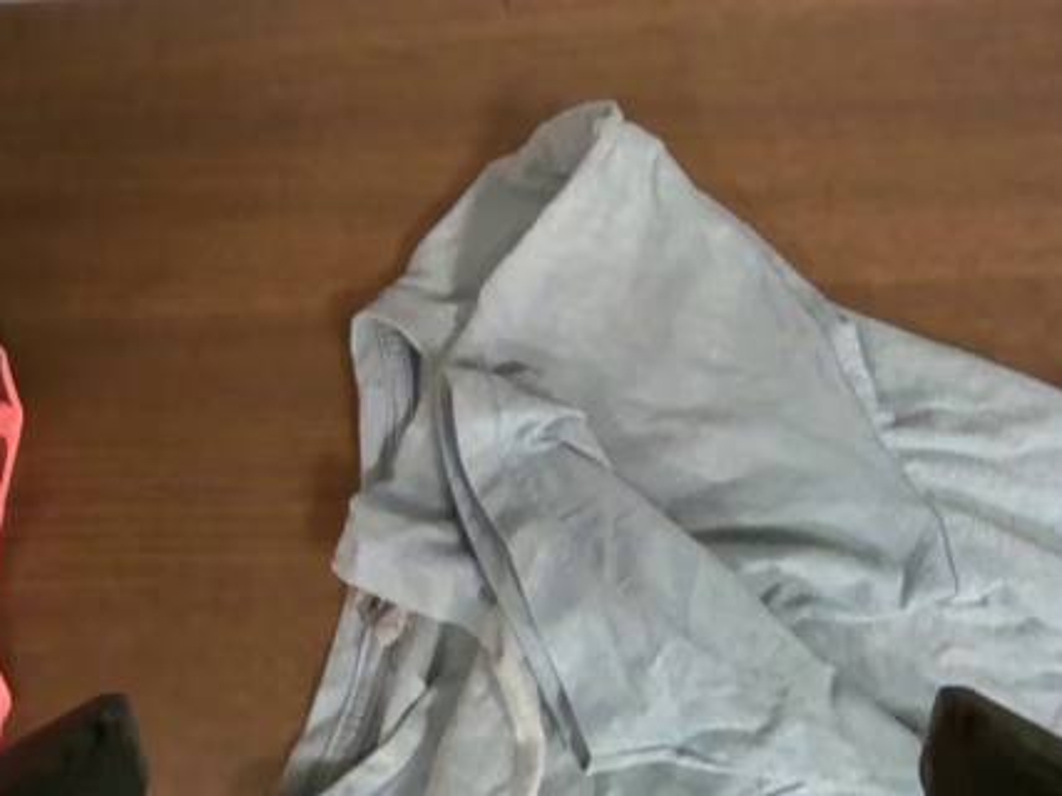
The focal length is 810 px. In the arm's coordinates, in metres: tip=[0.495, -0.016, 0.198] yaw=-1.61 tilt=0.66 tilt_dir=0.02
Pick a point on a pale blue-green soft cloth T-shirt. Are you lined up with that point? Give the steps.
Pale blue-green soft cloth T-shirt: pixel (732, 518)
Going straight down, the gripper lands at: (558, 657)
Offset right in the picture ≈ 0.061 m
Offset up in the picture ≈ 0.048 m
Picture right, in the arm's axes = (cos(yaw), sin(yaw)) = (cos(-1.61), sin(-1.61)) = (-0.039, -0.999)
Picture up, in the arm's axes = (-sin(yaw), cos(yaw)) = (0.999, -0.039)
Move = offset right · picture right + offset up · picture up = 0.061 · (-0.039, -0.999) + 0.048 · (0.999, -0.039) = (0.046, -0.063) m
Target = tip + move = (0.495, -0.016) + (0.046, -0.063) = (0.541, -0.079) m
Distance to move = √(0.046² + (-0.063)²) = 0.078 m
Lined up (within 0.02 m)? 0.078 ≥ 0.02, so no
